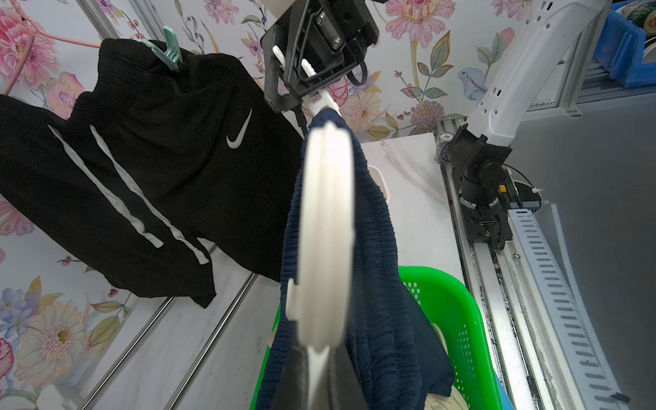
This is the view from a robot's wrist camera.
What's the depth to the spot at pixel column 490, row 66 (cm)?
Answer: Around 66.2 centimeters
Please determine whether the spot at pixel column 155, row 272 is closer to the camera than the spot at pixel column 620, row 20.
Answer: Yes
Camera distance of the spot at pixel column 585, row 118 (cm)?
Answer: Around 62.0 centimeters
what is distance of the spot at pixel column 184, row 143 to the camera
I need it in cm.
Answer: Around 33.9 centimeters
please estimate depth for the spot at pixel column 367, row 129
I need it in cm.
Answer: Around 82.9 centimeters
please estimate depth for the spot at pixel column 582, row 118
I need it in cm.
Answer: Around 62.6 centimeters
